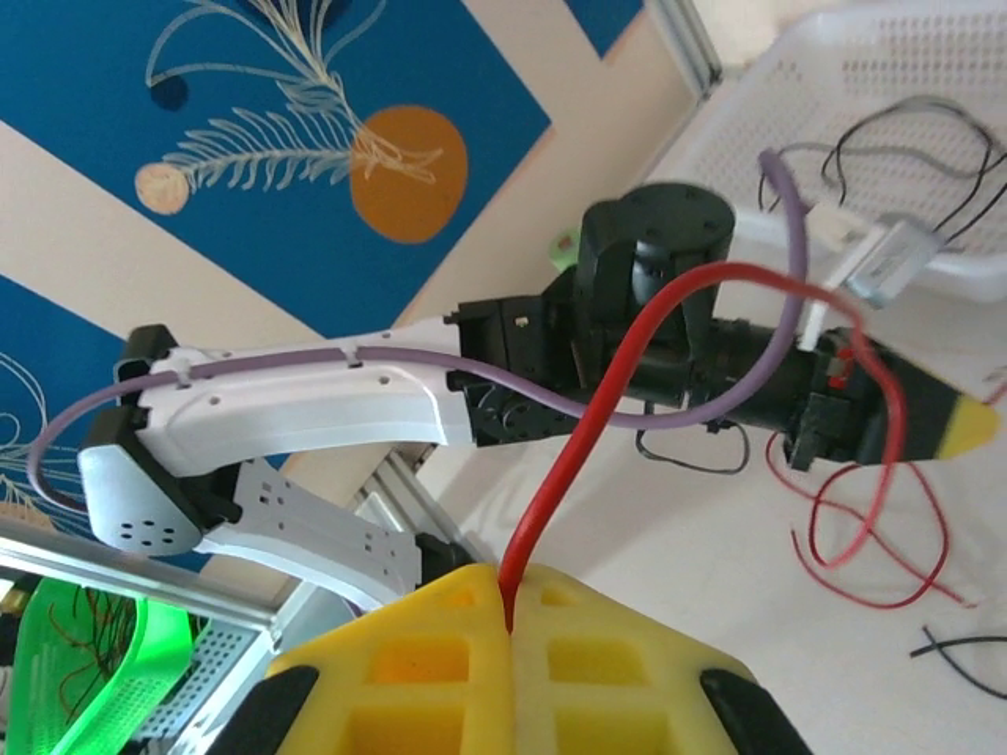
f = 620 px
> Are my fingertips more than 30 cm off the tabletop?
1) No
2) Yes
2)
